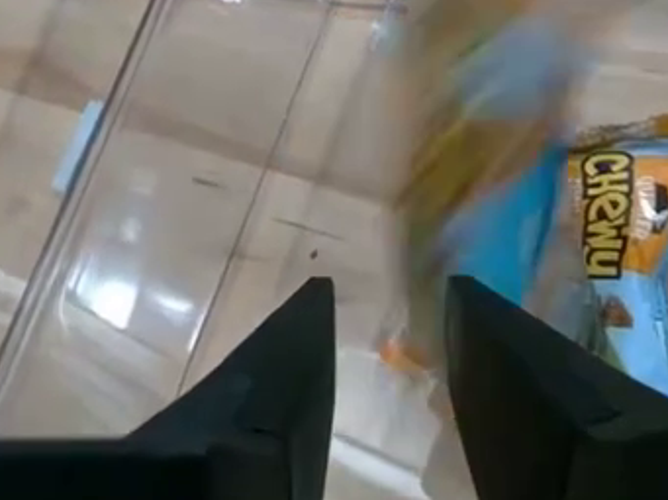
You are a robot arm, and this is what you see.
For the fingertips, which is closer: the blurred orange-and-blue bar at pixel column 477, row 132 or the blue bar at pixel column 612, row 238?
The blue bar
